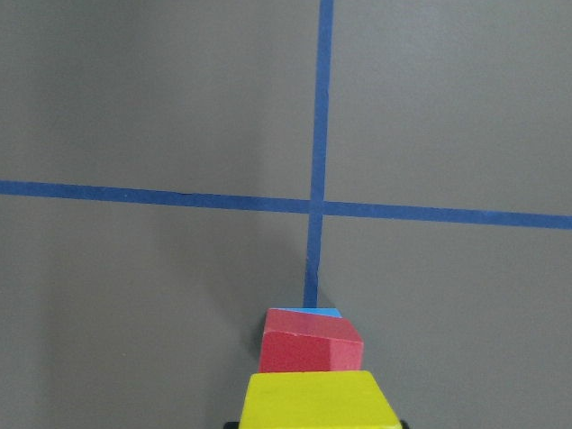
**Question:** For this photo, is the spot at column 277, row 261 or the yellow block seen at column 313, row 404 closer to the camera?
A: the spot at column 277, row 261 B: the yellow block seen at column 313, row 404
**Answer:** B: the yellow block seen at column 313, row 404

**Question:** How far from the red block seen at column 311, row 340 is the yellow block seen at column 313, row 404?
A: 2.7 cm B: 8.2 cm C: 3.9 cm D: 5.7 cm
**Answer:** D: 5.7 cm

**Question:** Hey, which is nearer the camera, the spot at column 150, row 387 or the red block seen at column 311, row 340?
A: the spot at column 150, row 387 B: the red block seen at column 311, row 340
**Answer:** B: the red block seen at column 311, row 340

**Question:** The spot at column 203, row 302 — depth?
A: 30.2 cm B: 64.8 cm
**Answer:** A: 30.2 cm

